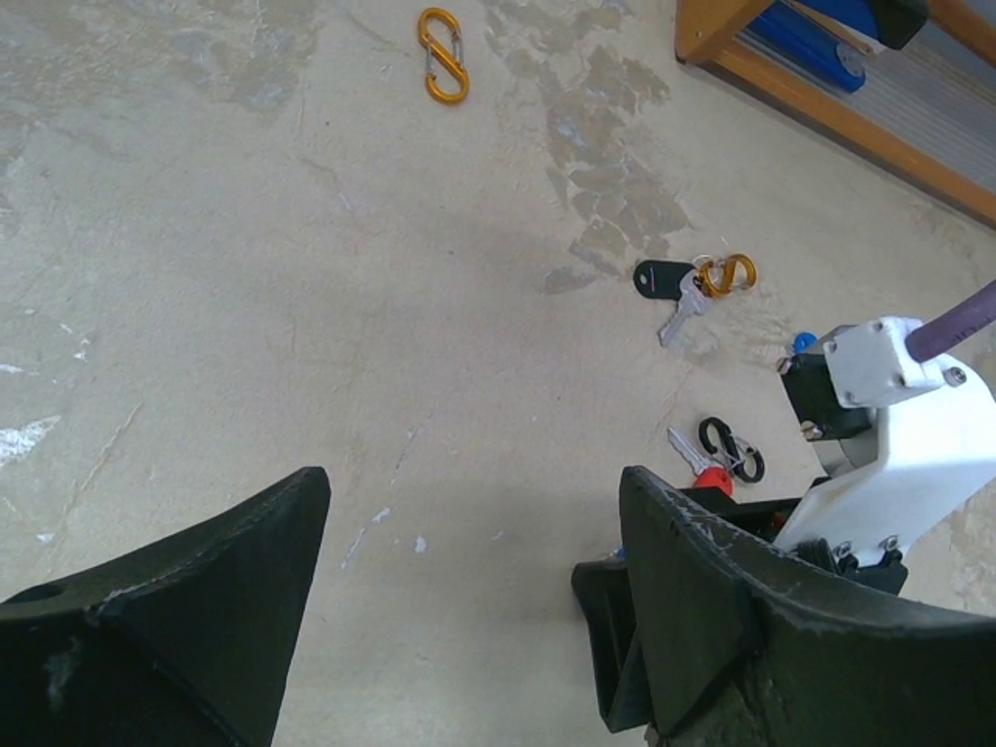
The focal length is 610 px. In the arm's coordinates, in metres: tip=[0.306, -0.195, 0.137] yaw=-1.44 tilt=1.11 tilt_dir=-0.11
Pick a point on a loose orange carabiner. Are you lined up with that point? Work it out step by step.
Loose orange carabiner: pixel (444, 53)
Going straight down, the gripper lands at: (356, 495)
Offset right in the picture ≈ 0.028 m
Offset up in the picture ≈ 0.220 m
Picture right, in the arm's axes = (cos(yaw), sin(yaw)) = (cos(-1.44), sin(-1.44)) = (0.130, -0.991)
Picture up, in the arm's axes = (-sin(yaw), cos(yaw)) = (0.991, 0.130)
Move = offset right × picture right + offset up × picture up = 0.028 × (0.130, -0.991) + 0.220 × (0.991, 0.130) = (0.222, 0.001) m
New position = tip + move = (0.306, -0.195) + (0.222, 0.001) = (0.528, -0.194) m
Distance to move = √(0.222² + 0.001²) = 0.222 m
Lined up (within 0.02 m)? 0.222 ≥ 0.02, so no
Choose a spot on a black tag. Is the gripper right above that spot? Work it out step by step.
Black tag: pixel (662, 280)
Going straight down, the gripper lands at: (356, 495)
Offset right in the picture ≈ 0.166 m
Offset up in the picture ≈ 0.123 m
Picture right, in the arm's axes = (cos(yaw), sin(yaw)) = (cos(-1.44), sin(-1.44)) = (0.130, -0.991)
Picture up, in the arm's axes = (-sin(yaw), cos(yaw)) = (0.991, 0.130)
Move = offset right × picture right + offset up × picture up = 0.166 × (0.130, -0.991) + 0.123 × (0.991, 0.130) = (0.143, -0.149) m
New position = tip + move = (0.306, -0.195) + (0.143, -0.149) = (0.449, -0.344) m
Distance to move = √(0.143² + (-0.149)²) = 0.207 m
Lined up (within 0.02 m)? 0.207 ≥ 0.02, so no
